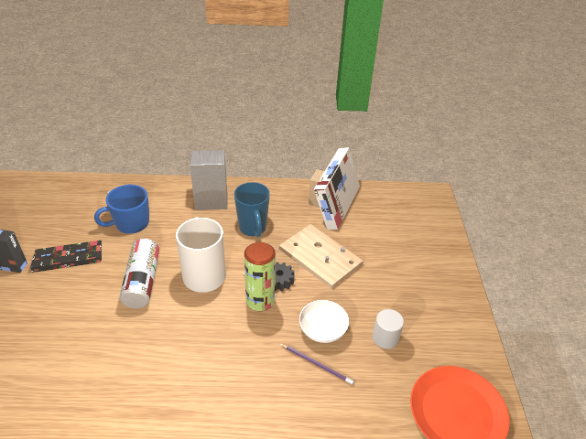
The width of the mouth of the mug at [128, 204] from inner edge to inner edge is 7.4 cm.
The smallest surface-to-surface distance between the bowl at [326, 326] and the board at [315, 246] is 5.3 cm.
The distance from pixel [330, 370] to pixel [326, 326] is 9.1 cm.
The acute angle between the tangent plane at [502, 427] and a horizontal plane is 29 degrees.
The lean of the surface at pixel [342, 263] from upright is 90 degrees.
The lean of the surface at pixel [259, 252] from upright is 90 degrees.
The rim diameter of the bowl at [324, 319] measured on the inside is 8.4 cm.
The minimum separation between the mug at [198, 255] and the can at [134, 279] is 4.8 cm.
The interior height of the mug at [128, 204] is 6.2 cm.
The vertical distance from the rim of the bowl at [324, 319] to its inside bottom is 2.5 cm.
